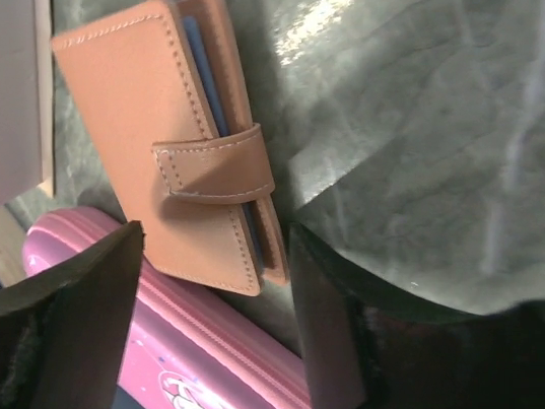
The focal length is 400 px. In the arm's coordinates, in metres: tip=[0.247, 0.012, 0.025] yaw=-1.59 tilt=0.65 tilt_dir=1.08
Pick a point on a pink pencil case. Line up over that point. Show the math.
Pink pencil case: at (201, 365)
Where the gripper would land: (214, 230)
Error right in the image ≈ 0.005 m (measured parallel to the ground, though from here the point appears left of the landing spot)
Error up in the image ≈ -0.060 m
Image right, in the arm's axes = (cos(yaw), sin(yaw)) = (cos(-1.59), sin(-1.59)) = (-0.019, -1.000)
Image up, in the arm's axes = (-sin(yaw), cos(yaw)) = (1.000, -0.019)
Move = error right × image right + error up × image up = 0.005 × (-0.019, -1.000) + (-0.060) × (1.000, -0.019) = (-0.060, -0.004) m
Target = tip + move = (0.247, 0.012) + (-0.060, -0.004) = (0.187, 0.008) m
Length of the move = √((-0.060)² + (-0.004)²) = 0.060 m
Lined up already (within 0.02 m)? 0.060 ≥ 0.02, so no
